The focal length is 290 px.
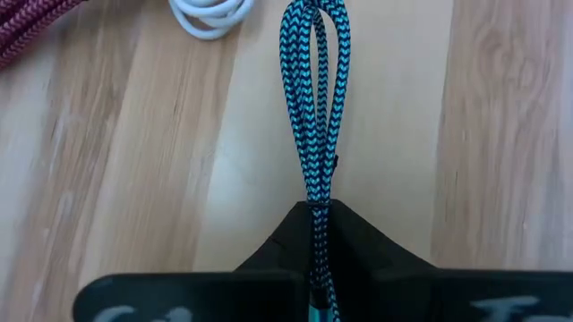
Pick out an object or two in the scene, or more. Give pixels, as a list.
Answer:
- teal cable (314,106)

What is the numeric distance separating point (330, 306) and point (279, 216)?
39 millimetres

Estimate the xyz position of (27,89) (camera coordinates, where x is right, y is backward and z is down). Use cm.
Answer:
(-11.5, -12.6, -3.3)

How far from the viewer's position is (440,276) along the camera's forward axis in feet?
0.115

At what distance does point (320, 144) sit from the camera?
9.6cm

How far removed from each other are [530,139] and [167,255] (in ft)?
0.517

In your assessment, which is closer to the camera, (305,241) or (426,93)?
(305,241)

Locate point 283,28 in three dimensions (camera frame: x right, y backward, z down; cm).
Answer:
(-0.2, -9.0, -4.2)

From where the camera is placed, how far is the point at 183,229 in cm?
11.8

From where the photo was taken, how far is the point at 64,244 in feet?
0.389

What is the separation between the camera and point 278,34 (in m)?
0.127

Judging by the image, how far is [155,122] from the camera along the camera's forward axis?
124 mm

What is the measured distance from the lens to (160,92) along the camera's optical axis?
4.92 inches

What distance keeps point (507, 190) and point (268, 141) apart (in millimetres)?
100

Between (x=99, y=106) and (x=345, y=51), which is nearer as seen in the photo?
(x=345, y=51)

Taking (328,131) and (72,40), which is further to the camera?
(72,40)

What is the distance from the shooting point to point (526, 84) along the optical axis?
4.81 inches

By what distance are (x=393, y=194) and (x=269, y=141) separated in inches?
2.18
